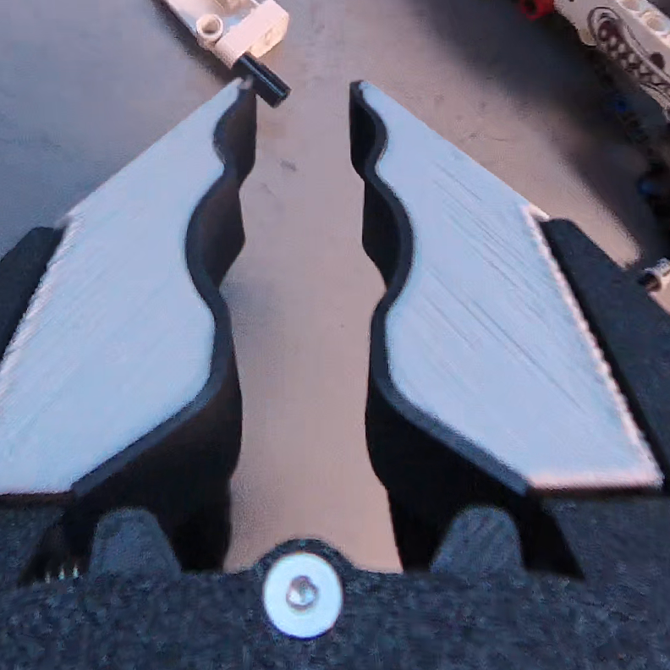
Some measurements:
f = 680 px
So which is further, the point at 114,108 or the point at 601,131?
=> the point at 601,131
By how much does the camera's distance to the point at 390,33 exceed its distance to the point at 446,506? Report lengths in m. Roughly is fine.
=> about 0.12 m
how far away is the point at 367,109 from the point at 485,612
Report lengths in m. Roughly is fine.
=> about 0.08 m
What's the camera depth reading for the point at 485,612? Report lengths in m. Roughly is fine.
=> about 0.06 m
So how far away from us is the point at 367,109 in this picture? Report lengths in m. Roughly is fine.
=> about 0.12 m
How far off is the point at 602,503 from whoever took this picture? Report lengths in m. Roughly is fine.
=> about 0.07 m
